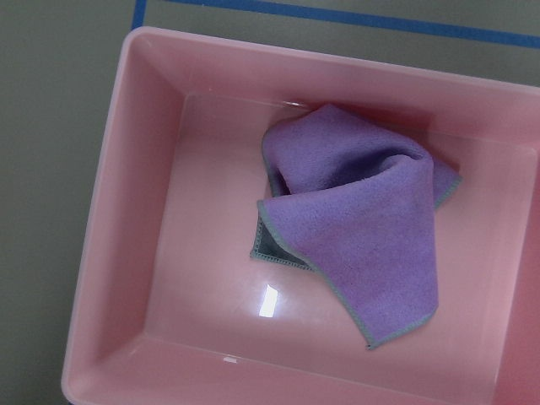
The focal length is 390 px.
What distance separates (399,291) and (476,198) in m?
0.103

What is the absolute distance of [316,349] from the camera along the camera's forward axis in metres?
0.331

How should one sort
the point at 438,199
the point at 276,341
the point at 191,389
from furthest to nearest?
the point at 276,341 > the point at 438,199 > the point at 191,389

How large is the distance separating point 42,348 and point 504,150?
43.8 centimetres

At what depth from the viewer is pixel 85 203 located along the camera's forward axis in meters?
0.352

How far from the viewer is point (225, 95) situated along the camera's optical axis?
0.340m

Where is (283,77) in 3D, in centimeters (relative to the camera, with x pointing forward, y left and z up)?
(27.6, -0.8, 8.8)

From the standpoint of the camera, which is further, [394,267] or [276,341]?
[276,341]

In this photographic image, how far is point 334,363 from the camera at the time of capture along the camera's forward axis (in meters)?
0.330

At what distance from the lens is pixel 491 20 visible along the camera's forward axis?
0.326 m

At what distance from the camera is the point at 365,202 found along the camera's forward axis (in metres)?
0.260

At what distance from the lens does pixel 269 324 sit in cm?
33.4

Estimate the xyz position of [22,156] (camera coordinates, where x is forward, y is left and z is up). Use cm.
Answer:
(35.8, 22.8, 4.1)

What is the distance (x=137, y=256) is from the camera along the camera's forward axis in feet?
1.014

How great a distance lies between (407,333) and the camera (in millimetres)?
324

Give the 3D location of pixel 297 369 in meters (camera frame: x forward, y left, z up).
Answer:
(0.332, -0.022, -0.143)

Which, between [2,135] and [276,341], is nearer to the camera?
[276,341]

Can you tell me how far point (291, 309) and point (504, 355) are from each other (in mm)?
177

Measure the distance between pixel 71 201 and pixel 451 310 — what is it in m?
0.344

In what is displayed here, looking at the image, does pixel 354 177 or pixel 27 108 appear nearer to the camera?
pixel 354 177

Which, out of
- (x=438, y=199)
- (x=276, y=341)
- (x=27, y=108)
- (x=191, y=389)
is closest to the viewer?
(x=191, y=389)

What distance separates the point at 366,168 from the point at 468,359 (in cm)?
18.4

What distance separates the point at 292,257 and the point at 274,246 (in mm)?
17
